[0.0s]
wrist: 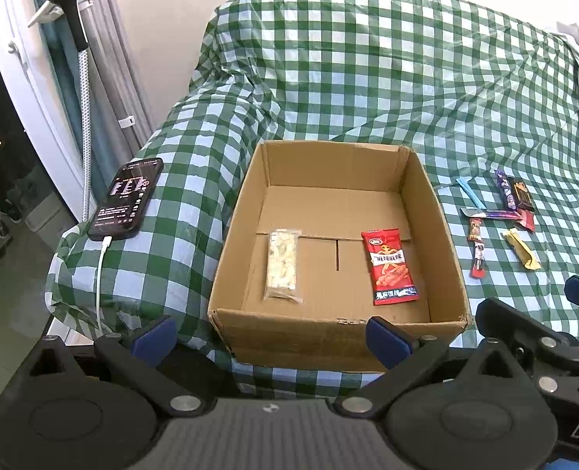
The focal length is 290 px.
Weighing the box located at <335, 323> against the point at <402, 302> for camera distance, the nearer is the box located at <335, 323>.
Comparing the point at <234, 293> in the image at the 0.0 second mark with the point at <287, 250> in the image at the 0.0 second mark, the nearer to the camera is the point at <234, 293> in the image at the 0.0 second mark.
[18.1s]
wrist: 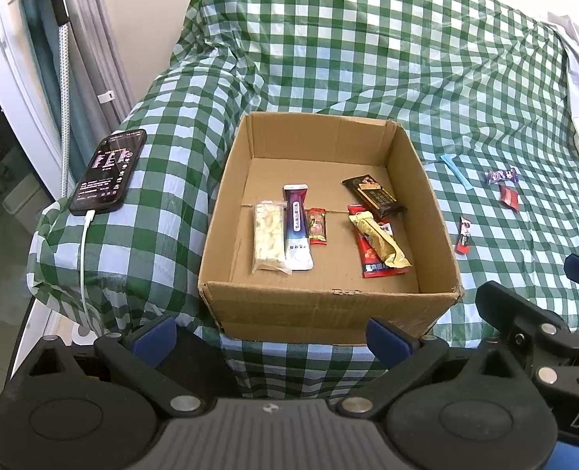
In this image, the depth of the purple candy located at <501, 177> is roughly 0.542 m.
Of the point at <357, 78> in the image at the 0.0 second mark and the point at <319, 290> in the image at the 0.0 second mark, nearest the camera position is the point at <319, 290> in the image at the 0.0 second mark.
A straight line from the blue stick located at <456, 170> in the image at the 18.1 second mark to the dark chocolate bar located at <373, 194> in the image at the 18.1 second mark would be 0.275 m long.
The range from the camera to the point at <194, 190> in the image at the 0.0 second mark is 0.387 m.
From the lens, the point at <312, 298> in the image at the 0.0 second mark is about 0.386 m away.
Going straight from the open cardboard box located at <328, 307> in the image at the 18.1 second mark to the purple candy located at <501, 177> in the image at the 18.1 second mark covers 0.571 m.
